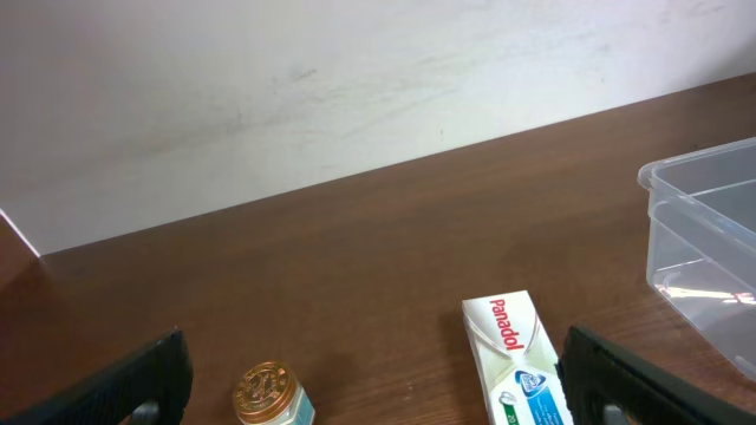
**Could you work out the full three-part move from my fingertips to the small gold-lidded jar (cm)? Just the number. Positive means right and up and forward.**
(-6.4, -13.1, 8.6)

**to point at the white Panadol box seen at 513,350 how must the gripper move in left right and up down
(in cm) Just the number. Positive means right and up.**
(8.8, -11.8)

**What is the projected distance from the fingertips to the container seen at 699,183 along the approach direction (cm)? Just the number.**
18.8

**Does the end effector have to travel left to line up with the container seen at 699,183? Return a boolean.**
False

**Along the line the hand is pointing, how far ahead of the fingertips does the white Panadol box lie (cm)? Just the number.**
11.5

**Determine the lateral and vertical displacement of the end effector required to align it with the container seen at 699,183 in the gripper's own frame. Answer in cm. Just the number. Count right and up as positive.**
(23.4, -3.0)

